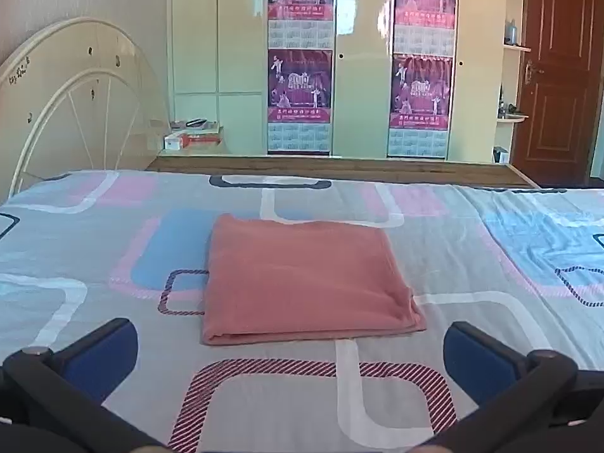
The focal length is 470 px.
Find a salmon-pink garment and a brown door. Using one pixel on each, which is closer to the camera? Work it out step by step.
Salmon-pink garment: at (307, 280), depth ≈ 58.2 cm
Brown door: at (561, 54), depth ≈ 301.8 cm
Comparison: 58.2 < 301.8
Answer: salmon-pink garment
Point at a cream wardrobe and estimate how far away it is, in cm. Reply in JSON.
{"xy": [367, 4], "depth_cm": 253.4}
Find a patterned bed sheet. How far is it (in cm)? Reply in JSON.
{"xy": [526, 289], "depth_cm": 58.4}
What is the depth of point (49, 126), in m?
1.242
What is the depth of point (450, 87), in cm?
272.3
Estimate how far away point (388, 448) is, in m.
0.352
